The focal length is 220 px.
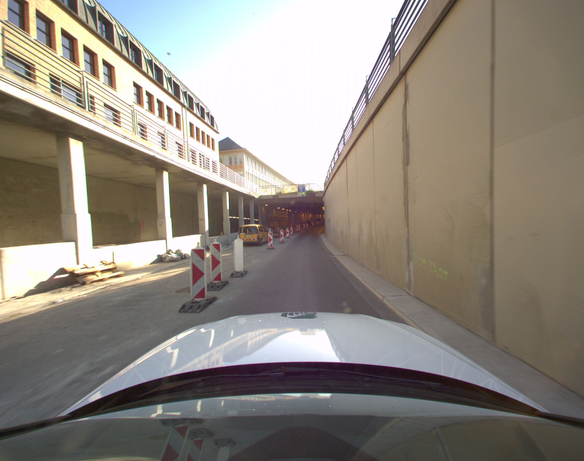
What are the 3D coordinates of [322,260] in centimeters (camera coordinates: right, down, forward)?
(124, 142, 1014)

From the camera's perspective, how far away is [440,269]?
3.55 metres

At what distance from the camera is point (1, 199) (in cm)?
830

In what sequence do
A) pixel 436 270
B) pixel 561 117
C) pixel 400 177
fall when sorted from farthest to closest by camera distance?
pixel 400 177 > pixel 436 270 > pixel 561 117

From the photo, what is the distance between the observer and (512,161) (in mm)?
2276

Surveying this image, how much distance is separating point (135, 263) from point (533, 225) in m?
10.9

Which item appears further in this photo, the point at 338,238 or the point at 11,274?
the point at 338,238

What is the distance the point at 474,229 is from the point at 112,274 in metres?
9.02

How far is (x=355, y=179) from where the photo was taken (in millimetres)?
8606

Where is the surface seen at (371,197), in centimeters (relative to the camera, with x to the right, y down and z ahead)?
(232, -96, 673)

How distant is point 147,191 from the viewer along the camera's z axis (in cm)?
1603

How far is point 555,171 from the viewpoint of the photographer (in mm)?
1897

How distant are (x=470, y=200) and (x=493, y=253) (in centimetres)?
71

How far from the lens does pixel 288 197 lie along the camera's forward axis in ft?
94.5

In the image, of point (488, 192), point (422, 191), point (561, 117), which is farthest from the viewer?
point (422, 191)

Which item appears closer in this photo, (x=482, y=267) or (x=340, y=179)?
(x=482, y=267)

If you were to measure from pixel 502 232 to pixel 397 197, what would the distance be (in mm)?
2651

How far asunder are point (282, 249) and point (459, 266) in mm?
12359

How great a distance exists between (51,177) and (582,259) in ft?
52.5

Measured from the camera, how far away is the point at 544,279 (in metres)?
2.03

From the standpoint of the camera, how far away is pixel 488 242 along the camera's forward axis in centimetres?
261

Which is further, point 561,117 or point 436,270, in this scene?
point 436,270

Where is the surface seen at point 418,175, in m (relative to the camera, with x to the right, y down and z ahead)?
(2.29, -1.00, 4.08)
